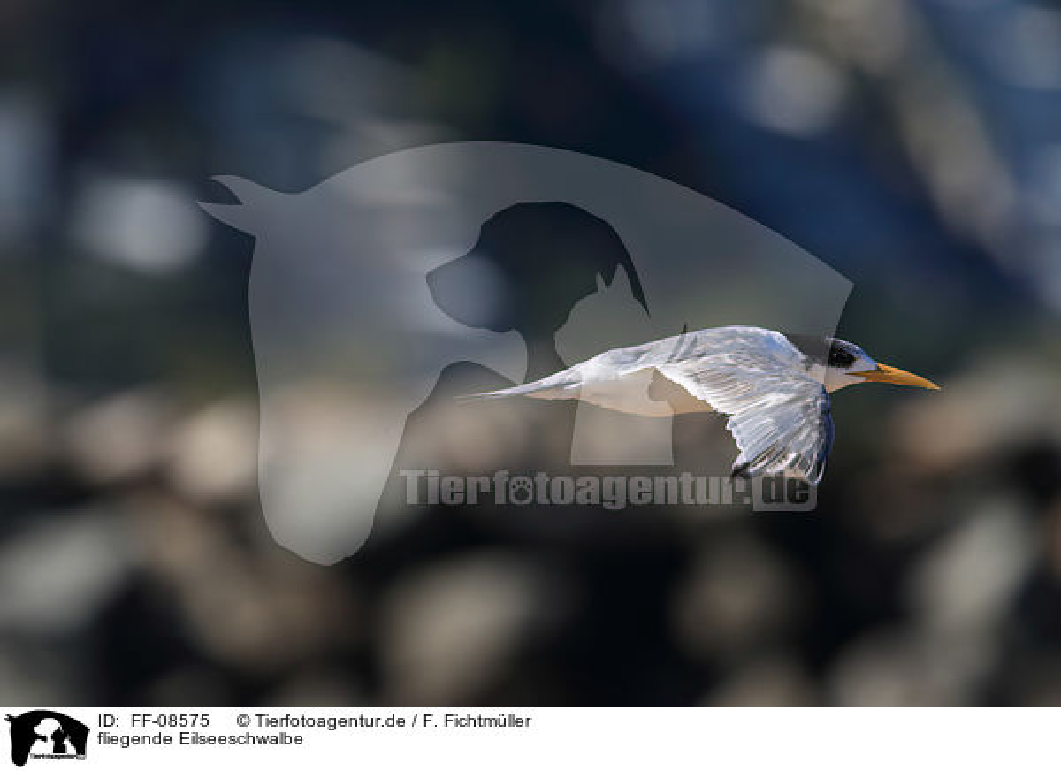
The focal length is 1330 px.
> Give me the depth of the white bird. Report lengths in cm. No need to be exact.
117 centimetres
